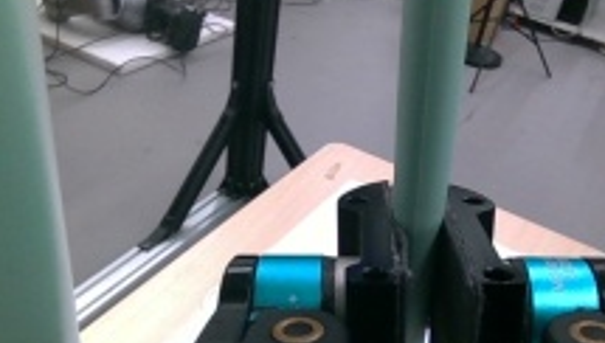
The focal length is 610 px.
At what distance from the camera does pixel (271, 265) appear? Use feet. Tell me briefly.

Approximately 0.3 ft.

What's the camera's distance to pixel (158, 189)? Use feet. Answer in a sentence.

Pixel (158, 189) sits about 5.7 ft away.

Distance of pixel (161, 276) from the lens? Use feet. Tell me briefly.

About 2.0 ft.

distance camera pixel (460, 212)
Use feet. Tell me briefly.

Maybe 0.3 ft.

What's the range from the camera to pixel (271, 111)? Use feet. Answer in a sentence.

It's about 5.3 ft away.

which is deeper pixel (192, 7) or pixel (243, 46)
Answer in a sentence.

Pixel (192, 7) sits farther back.

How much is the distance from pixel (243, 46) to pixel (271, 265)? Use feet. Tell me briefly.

Close to 4.8 ft.

